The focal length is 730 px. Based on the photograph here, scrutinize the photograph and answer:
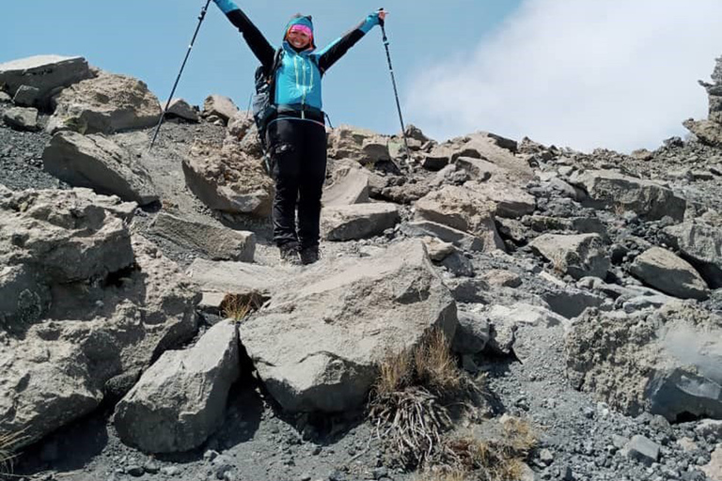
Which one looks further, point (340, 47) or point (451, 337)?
point (340, 47)

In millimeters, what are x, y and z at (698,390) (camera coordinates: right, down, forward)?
(2190, 972, 4723)

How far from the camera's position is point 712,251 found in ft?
32.4

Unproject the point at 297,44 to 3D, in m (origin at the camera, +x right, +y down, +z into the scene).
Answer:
(-0.64, -1.98, 7.36)

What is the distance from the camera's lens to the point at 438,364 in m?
4.58

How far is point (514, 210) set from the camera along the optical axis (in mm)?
10938

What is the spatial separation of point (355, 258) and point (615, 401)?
7.25ft

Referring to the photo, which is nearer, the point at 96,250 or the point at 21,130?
the point at 96,250

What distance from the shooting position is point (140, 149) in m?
11.5

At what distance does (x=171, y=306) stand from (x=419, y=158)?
9.38 meters

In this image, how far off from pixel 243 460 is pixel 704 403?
2944 mm

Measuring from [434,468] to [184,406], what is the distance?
1.51 meters

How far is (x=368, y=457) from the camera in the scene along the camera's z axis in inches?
166

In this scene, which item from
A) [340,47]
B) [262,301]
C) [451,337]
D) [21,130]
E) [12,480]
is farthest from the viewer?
[21,130]

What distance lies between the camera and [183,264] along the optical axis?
285 inches

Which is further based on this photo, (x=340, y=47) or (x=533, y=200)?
(x=533, y=200)

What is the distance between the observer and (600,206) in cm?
1223

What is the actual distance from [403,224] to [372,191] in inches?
87.8

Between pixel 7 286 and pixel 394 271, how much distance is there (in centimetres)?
249

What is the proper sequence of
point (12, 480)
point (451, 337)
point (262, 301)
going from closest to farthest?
point (12, 480)
point (451, 337)
point (262, 301)

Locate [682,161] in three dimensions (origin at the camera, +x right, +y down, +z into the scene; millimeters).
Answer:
(8886, -2192, 20109)

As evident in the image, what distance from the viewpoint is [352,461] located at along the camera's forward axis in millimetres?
4211

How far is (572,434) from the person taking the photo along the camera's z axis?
452 cm
